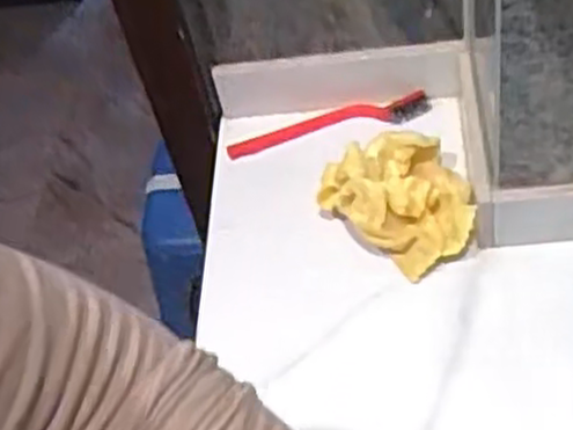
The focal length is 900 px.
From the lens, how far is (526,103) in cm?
53.4

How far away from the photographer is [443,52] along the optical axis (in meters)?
0.689

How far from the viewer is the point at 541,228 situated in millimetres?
599

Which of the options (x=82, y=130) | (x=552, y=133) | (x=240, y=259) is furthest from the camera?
(x=82, y=130)

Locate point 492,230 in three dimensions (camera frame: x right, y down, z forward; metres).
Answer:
(0.142, 0.010, 0.607)

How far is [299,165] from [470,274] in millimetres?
171

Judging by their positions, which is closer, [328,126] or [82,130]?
[328,126]

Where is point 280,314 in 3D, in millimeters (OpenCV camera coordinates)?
(-3, 70, 635)

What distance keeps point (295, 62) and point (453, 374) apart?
283mm

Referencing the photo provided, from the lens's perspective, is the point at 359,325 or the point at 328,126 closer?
the point at 359,325

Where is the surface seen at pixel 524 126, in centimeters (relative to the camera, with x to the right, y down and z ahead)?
(14.9, -5.5, 54.6)

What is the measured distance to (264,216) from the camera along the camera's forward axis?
2.243 ft

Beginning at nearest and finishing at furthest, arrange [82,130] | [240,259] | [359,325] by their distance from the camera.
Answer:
1. [359,325]
2. [240,259]
3. [82,130]

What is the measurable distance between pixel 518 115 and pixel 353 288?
172 mm

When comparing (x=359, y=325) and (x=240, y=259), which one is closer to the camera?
(x=359, y=325)

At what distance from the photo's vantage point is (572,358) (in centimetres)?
54.2

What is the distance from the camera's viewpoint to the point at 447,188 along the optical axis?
638mm

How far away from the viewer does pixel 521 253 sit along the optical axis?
0.608 m

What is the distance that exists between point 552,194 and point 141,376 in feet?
1.142

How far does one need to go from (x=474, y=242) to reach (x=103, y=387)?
35.0 centimetres

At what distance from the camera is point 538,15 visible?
1.594 ft

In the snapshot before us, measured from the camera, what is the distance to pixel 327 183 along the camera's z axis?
657mm
